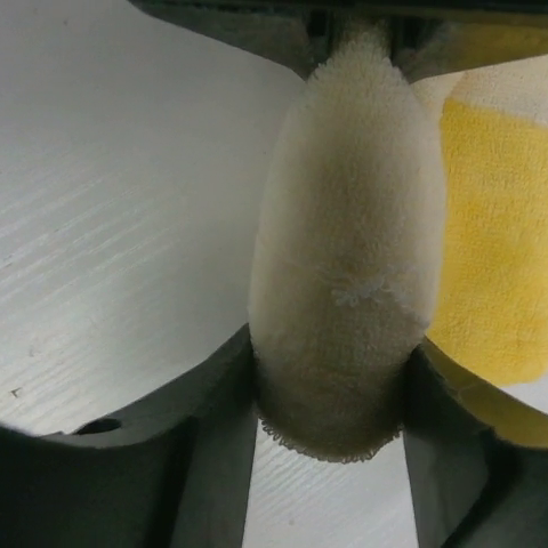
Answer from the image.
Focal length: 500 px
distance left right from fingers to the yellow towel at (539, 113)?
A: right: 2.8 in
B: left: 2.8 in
A: right: 2.8 in
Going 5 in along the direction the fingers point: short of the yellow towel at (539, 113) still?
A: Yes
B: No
B: No
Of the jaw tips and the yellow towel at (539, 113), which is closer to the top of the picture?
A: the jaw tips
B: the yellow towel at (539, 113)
B: the yellow towel at (539, 113)
